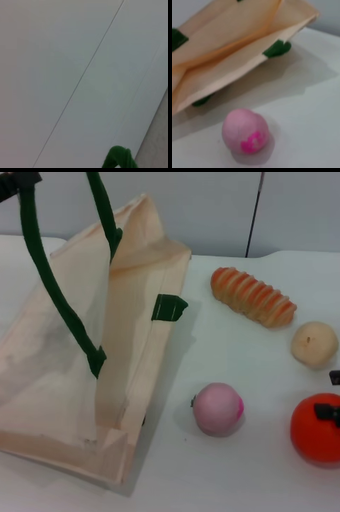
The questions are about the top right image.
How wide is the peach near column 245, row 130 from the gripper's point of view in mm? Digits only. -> 64
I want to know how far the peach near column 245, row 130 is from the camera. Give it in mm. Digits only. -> 275
